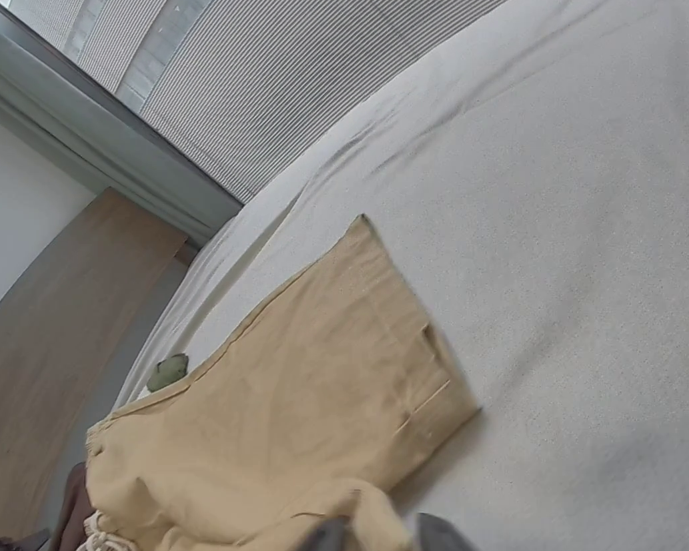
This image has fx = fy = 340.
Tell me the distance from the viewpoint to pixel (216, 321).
51.4 cm.
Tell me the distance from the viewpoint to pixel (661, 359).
7.9 cm.
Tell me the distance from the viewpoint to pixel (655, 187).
11.7 cm.
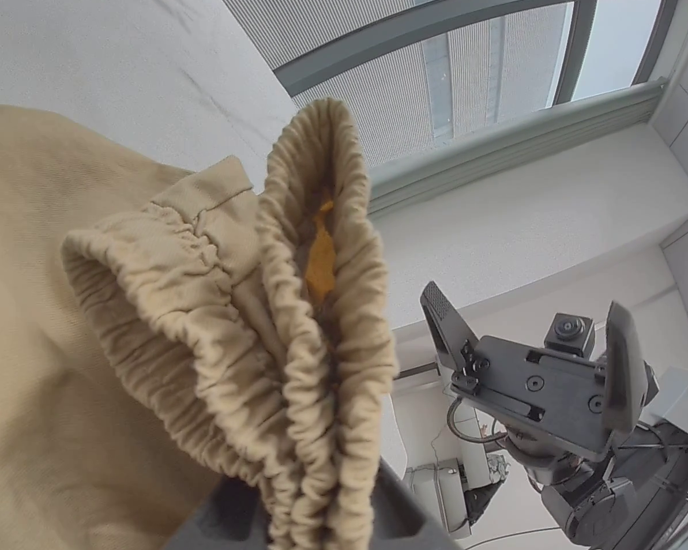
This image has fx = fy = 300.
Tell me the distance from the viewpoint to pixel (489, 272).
175.9 cm.
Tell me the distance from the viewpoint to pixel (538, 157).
178.0 cm.
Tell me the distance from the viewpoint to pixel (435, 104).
137.9 cm.
